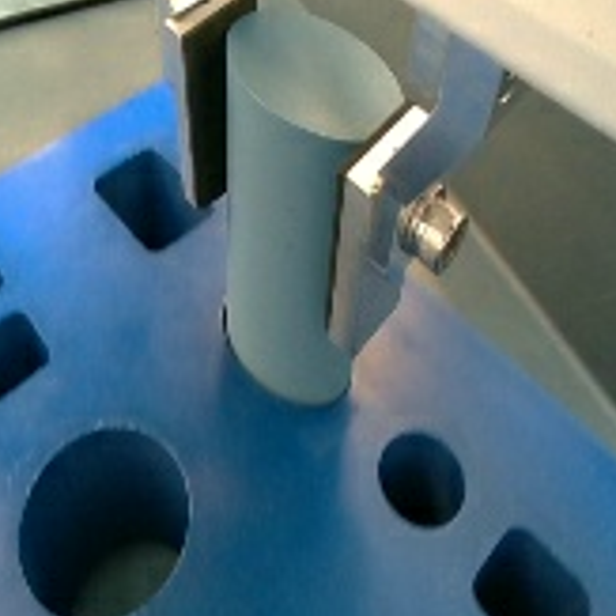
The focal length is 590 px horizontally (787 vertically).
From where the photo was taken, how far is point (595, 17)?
2.62 inches

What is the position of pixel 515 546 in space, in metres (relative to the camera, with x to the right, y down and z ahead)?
(0.054, 0.047, 0.156)

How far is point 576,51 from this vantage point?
0.07 m

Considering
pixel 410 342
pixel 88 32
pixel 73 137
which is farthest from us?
pixel 88 32

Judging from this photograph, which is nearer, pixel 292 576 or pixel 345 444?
pixel 292 576

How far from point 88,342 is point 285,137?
8.9cm

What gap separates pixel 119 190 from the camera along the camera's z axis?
0.750 ft

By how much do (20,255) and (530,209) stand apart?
0.678 feet

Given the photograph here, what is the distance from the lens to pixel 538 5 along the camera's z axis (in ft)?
0.23

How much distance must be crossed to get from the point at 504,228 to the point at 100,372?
18.8cm

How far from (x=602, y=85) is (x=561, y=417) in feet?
0.39

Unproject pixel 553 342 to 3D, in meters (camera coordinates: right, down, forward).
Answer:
(0.102, 0.011, 0.254)

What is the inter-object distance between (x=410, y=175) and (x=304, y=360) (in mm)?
59

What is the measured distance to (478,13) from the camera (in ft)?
0.24

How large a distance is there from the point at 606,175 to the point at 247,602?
0.18 metres

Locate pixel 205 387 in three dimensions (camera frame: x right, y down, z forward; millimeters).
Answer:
(-30, 17, 170)

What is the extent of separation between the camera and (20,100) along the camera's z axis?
33.7cm

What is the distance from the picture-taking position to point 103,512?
0.584 ft

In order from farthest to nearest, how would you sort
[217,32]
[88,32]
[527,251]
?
[88,32] → [527,251] → [217,32]

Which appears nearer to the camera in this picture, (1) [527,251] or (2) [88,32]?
(1) [527,251]

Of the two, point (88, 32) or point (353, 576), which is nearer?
point (353, 576)

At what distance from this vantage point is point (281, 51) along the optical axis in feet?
0.44

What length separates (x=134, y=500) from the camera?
180mm
